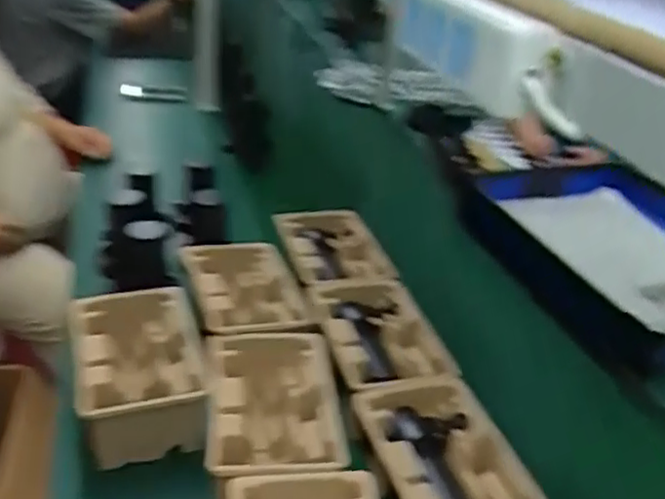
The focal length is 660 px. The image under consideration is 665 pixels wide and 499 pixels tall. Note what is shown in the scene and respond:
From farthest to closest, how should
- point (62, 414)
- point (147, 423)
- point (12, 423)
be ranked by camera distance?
point (12, 423) → point (147, 423) → point (62, 414)

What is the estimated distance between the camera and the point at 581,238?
1.597 m

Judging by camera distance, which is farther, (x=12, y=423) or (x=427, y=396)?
(x=12, y=423)

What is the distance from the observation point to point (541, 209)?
60.53 inches

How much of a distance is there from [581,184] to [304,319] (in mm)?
893

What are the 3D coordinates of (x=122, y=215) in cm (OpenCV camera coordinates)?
(-31.3, -5.0, 98.8)

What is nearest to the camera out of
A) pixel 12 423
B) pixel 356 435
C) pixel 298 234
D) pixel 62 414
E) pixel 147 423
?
pixel 62 414

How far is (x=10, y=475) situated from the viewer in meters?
1.359

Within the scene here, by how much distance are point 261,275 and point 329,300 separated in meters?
0.151

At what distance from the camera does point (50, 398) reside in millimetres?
1337

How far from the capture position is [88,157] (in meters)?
1.378

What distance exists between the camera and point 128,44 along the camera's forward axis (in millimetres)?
2119

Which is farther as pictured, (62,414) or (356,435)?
(356,435)

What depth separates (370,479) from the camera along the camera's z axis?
692mm

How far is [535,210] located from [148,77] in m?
1.003

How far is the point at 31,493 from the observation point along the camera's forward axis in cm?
137.1

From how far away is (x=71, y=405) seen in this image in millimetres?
693

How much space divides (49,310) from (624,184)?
4.171 ft

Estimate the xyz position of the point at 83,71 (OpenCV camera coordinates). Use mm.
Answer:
(-609, -435, 1621)

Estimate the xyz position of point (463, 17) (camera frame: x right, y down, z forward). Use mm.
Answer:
(88, -156, 446)

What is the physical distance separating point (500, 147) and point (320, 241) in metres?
0.848

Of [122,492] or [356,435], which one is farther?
[356,435]

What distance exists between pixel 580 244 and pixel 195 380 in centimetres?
114.0
